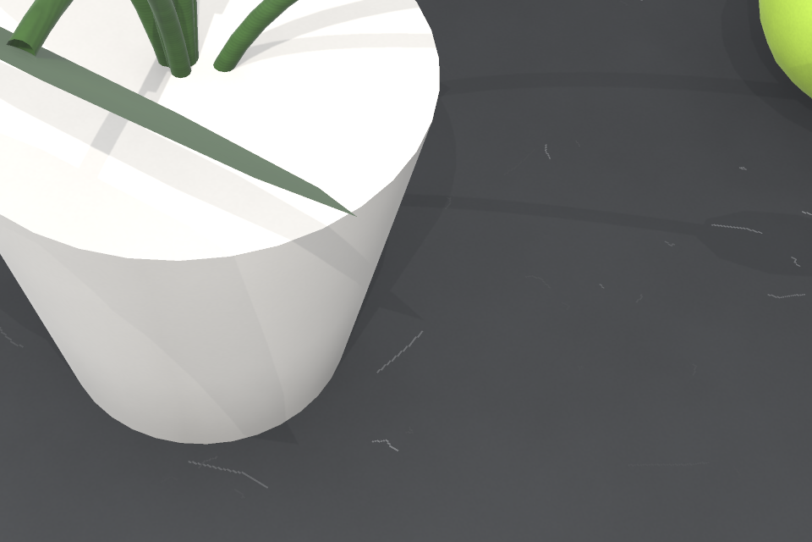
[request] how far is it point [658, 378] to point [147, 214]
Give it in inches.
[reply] 5.9 inches
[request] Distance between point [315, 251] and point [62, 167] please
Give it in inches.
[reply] 1.9 inches
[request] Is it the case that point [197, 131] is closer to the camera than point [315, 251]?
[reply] yes
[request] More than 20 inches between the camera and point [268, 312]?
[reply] no
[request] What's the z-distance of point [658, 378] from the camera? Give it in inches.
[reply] 12.4 inches
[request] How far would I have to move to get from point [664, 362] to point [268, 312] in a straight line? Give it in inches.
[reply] 4.8 inches
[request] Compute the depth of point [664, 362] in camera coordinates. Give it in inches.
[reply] 12.5 inches
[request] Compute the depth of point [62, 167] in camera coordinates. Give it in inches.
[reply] 8.8 inches
